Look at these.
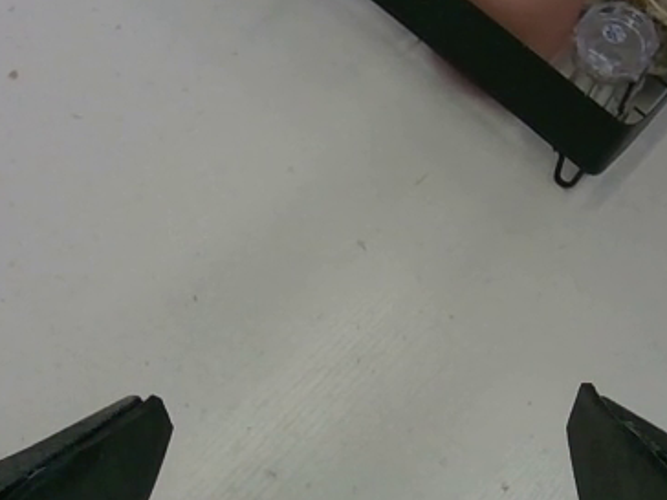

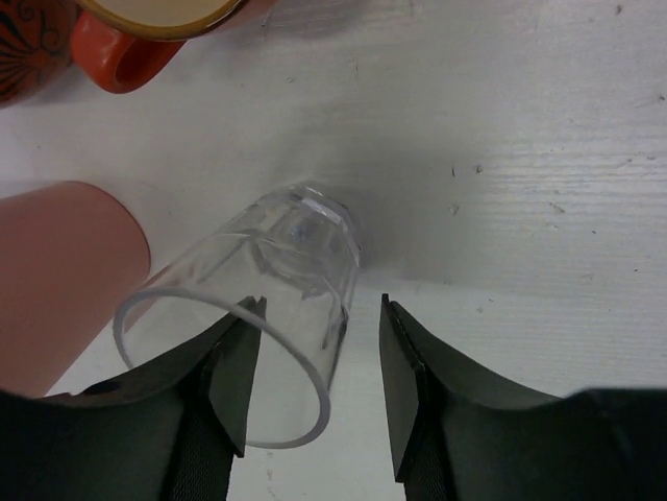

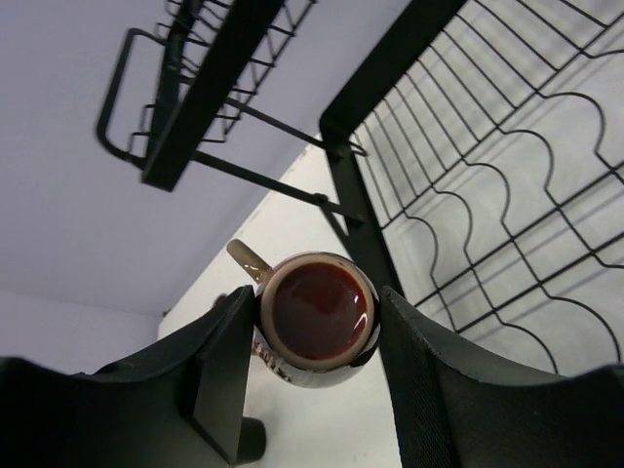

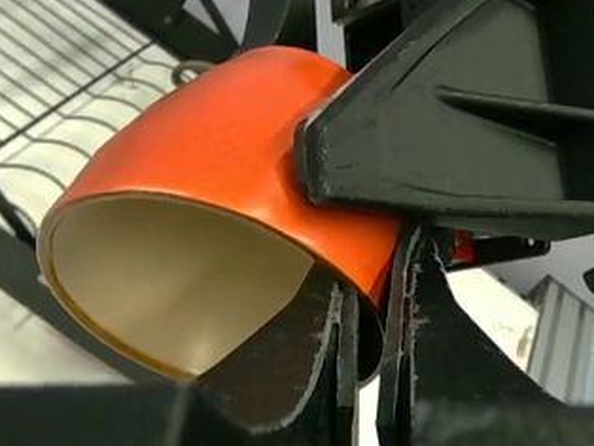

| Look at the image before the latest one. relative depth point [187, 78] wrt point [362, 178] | -12.4 cm |
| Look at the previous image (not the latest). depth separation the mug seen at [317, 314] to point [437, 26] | 24.5 cm |
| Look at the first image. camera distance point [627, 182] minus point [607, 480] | 35.5 cm |
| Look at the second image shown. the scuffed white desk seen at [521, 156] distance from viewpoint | 13.0 cm |
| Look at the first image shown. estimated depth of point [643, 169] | 48.1 cm |
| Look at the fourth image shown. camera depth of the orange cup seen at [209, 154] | 12.1 cm |
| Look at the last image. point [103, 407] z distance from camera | 3.6 cm |
